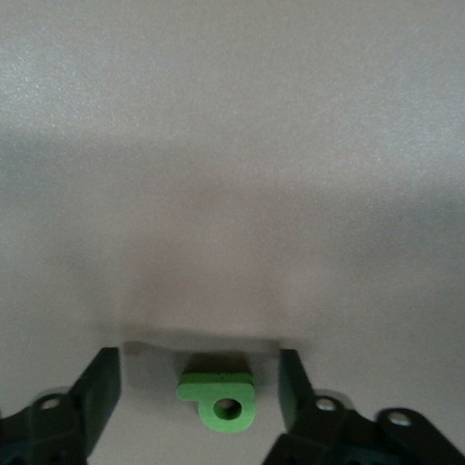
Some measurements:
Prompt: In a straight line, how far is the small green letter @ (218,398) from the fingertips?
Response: 1.5 cm

